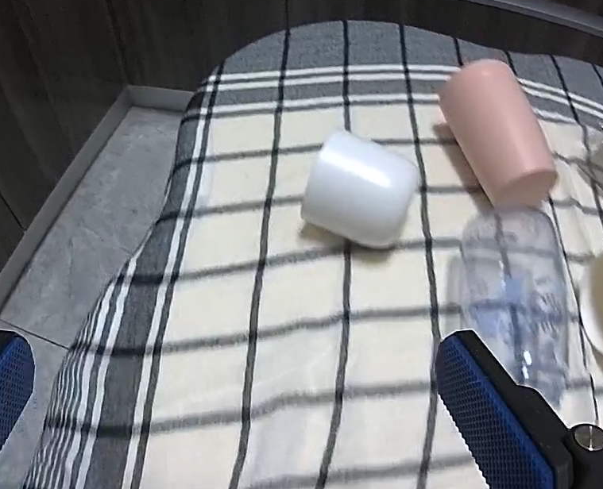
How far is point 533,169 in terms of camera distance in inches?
12.48

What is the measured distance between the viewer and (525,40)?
2.390 feet

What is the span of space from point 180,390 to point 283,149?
20.6cm

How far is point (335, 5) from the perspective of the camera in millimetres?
772

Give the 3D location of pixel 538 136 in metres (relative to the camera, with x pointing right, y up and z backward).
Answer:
(0.181, 0.075, -0.331)

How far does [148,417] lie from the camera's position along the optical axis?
10.39 inches

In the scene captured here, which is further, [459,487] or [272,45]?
[272,45]

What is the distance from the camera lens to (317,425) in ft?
0.872

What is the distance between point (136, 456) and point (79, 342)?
8.5 centimetres

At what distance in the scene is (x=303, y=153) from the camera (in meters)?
0.386

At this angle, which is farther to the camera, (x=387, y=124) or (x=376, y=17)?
(x=376, y=17)

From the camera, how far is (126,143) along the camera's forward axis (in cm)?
104.3

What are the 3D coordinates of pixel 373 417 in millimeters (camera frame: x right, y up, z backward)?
(43, -100, -270)

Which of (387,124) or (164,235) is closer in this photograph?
(164,235)

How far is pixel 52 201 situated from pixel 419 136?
736mm

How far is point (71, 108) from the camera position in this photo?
840 millimetres

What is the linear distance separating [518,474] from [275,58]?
0.452 metres

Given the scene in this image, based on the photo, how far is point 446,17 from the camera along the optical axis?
73.6 cm

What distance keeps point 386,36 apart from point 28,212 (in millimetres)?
681

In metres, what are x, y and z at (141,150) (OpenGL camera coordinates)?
(-0.355, 0.209, -1.036)

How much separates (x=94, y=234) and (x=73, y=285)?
0.389 ft

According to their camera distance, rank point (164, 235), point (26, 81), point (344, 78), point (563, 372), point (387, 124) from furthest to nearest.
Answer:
point (26, 81) → point (344, 78) → point (387, 124) → point (164, 235) → point (563, 372)

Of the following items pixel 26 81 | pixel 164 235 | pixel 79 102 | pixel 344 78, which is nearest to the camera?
pixel 164 235
